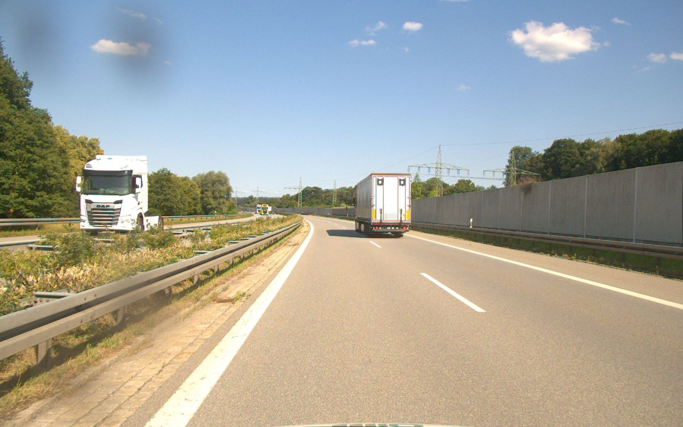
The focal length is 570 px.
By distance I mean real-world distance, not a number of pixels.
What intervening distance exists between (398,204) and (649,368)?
30.0m

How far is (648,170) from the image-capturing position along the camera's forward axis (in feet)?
66.5

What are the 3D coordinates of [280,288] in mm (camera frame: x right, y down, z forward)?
(-1373, 1550, 11922)

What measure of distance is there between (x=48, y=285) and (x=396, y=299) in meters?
6.16

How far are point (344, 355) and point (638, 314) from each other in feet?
18.1

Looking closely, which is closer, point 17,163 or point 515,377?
point 515,377

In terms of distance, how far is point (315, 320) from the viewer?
840cm

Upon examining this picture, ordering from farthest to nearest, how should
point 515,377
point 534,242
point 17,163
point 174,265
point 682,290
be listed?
point 17,163, point 534,242, point 682,290, point 174,265, point 515,377

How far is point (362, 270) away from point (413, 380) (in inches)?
407

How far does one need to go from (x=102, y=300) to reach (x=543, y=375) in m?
4.39

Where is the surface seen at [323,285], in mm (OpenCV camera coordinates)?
(-519, 1572, 12466)

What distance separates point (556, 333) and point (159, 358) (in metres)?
5.04

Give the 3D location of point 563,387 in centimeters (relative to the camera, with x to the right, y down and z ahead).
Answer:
(197, 153, 522)

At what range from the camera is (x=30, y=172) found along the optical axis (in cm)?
5447

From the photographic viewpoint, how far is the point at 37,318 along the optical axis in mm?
4284

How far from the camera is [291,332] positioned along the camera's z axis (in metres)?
7.56

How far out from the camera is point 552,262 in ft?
62.8

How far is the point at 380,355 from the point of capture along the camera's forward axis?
20.8ft

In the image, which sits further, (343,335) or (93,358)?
(343,335)

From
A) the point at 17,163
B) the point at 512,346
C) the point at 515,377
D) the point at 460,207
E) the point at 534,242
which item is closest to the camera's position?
the point at 515,377

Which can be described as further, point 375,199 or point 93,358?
point 375,199

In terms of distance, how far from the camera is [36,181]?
56448 mm

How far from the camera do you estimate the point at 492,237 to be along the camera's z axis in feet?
113
